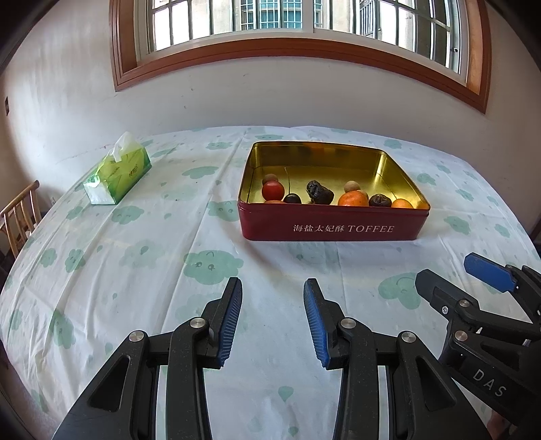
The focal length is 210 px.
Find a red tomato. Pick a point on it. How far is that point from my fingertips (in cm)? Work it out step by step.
Where the fingertips would meet: pixel (271, 283), depth ≈ 13.1 cm
Red tomato: pixel (273, 190), depth ≈ 27.0 cm
Ahead = object depth − fingertip depth = 27.0 − 13.1 = 13.9 cm
Right of the fingertips ≈ 0.2 cm
Down from the fingertips ≈ -8.6 cm
Straight-line distance = √(ahead² + right² + down²) = √(13.9² + 0.2² + (-8.6)²) = 16.3 cm
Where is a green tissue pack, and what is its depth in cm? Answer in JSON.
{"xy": [126, 162], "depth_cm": 31.6}
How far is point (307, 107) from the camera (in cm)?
59.6
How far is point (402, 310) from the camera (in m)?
0.166
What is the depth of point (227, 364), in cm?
14.1
